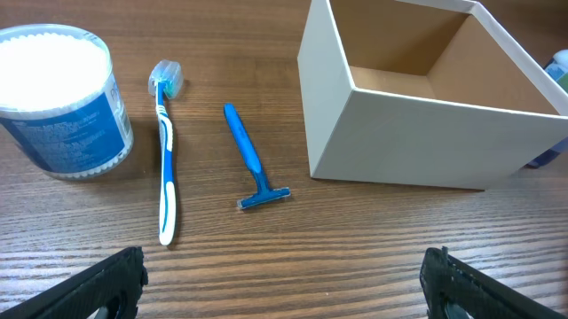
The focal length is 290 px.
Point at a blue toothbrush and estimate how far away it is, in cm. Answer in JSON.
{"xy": [166, 76], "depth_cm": 27.8}
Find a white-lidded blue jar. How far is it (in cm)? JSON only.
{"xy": [64, 118], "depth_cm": 17.3}
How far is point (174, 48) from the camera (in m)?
0.34
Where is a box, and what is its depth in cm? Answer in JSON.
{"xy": [437, 107], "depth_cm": 20.3}
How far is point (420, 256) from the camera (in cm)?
23.4
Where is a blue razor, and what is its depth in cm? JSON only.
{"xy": [267, 195], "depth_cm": 23.3}
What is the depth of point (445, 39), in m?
0.35
